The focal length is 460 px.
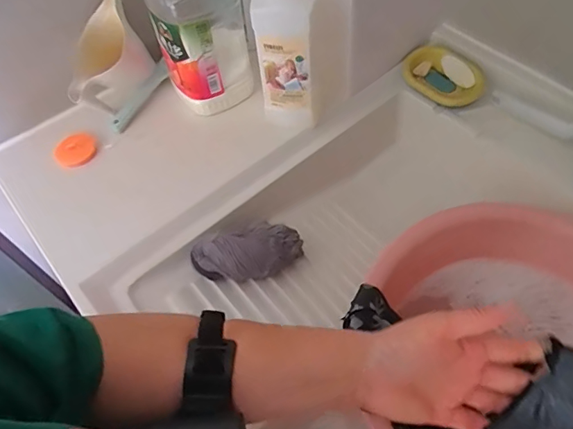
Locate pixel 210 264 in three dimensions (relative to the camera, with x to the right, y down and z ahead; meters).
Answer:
(-0.094, 0.061, 0.595)

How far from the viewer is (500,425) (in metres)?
0.373

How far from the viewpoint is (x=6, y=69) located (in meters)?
0.718

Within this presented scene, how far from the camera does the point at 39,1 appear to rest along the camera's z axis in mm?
627

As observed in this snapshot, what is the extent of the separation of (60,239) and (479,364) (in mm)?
633

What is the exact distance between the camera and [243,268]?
1.950ft

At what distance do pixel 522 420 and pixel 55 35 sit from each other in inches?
29.31

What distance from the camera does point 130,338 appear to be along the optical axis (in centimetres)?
37.8

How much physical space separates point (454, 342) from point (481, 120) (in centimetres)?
45.6

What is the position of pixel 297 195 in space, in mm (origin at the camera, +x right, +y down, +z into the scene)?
(18, -30, 716)

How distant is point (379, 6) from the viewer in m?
0.655

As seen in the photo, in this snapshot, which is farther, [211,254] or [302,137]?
[302,137]

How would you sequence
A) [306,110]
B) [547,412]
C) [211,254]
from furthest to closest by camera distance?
[306,110] → [211,254] → [547,412]

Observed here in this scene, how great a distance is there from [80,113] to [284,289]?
1.362 ft

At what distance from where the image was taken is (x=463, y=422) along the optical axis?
15.67 inches

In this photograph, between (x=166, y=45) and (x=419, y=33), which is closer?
(x=166, y=45)

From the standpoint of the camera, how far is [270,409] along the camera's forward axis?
1.231 feet

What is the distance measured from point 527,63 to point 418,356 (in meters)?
0.531

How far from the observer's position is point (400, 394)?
0.380 m

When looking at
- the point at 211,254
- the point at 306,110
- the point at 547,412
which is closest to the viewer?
the point at 547,412

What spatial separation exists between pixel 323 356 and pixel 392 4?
0.527m

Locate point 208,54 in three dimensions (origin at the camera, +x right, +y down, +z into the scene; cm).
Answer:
(-10.7, -22.2, 63.7)
